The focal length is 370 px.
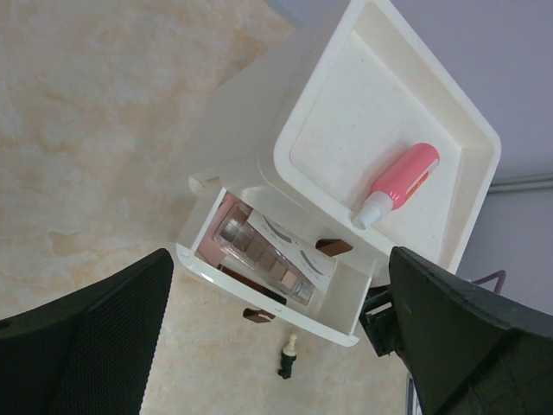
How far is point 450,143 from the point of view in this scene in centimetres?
44.7

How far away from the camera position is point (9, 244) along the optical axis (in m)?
0.397

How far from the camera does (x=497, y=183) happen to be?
0.942 m

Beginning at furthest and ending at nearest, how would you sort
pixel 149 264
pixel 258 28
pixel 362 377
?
1. pixel 362 377
2. pixel 258 28
3. pixel 149 264

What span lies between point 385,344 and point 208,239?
13.60 inches

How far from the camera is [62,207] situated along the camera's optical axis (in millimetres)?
427

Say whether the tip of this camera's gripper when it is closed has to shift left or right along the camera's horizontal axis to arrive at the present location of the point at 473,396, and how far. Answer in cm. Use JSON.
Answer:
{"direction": "right", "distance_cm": 4.3}

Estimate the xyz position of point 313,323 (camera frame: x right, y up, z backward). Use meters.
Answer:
(0.043, -0.135, -0.433)

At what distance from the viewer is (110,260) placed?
1.486 feet

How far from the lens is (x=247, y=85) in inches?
16.62

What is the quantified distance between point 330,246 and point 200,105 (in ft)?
0.940

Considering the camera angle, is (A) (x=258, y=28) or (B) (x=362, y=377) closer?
(A) (x=258, y=28)

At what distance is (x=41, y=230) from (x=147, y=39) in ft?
0.899

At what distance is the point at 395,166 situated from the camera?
363 millimetres

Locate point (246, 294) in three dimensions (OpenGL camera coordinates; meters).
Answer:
(-0.031, -0.089, -0.385)

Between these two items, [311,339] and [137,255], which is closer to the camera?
[137,255]

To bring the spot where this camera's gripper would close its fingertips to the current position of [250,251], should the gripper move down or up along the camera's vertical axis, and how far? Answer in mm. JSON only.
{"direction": "down", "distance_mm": 32}

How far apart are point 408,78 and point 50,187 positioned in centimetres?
41.1

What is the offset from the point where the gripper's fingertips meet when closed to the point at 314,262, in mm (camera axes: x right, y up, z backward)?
(47, -52, -337)

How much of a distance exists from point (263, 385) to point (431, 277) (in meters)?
0.521

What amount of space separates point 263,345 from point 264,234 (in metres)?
0.216

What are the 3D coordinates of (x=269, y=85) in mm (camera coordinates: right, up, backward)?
(-7, 120, -365)

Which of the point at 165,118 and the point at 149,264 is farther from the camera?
the point at 165,118

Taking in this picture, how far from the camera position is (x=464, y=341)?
88mm

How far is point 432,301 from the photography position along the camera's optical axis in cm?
10.6

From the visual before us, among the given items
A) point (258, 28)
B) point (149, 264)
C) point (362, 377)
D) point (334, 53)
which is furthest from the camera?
point (362, 377)

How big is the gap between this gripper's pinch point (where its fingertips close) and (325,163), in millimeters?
197
